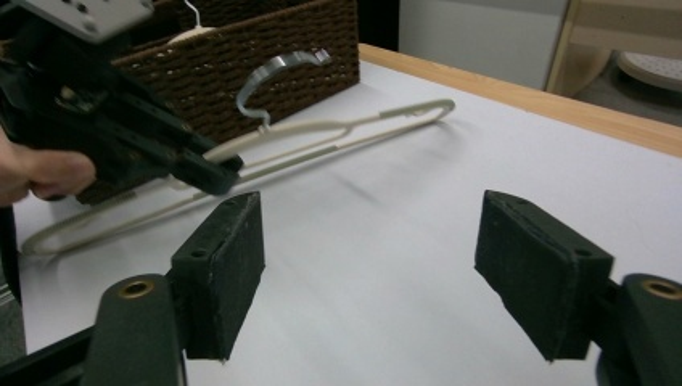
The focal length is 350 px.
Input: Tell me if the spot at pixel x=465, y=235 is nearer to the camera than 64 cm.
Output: Yep.
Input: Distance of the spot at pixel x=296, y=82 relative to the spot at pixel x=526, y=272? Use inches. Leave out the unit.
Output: 15.5
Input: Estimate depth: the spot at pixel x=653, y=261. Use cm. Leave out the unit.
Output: 23.6
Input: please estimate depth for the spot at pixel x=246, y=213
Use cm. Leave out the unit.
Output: 9.3
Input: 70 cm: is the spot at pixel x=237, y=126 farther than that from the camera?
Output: Nope.
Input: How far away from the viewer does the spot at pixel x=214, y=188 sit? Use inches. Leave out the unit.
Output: 9.8
